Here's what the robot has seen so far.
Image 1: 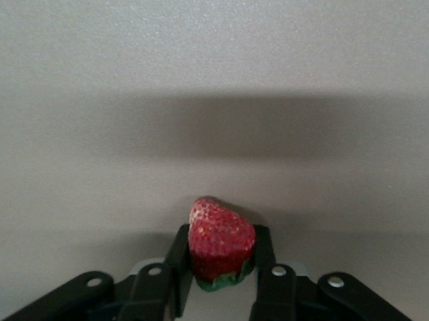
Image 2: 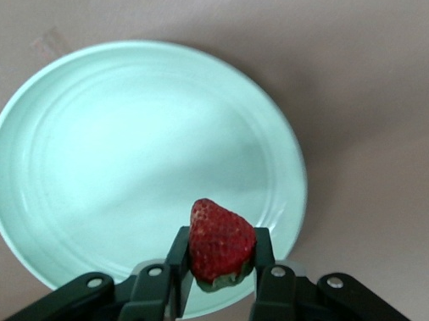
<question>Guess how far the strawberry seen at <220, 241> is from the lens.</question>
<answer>13.3 cm</answer>
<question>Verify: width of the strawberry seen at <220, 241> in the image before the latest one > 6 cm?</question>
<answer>Nope</answer>
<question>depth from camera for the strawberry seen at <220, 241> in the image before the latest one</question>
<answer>13.2 cm</answer>
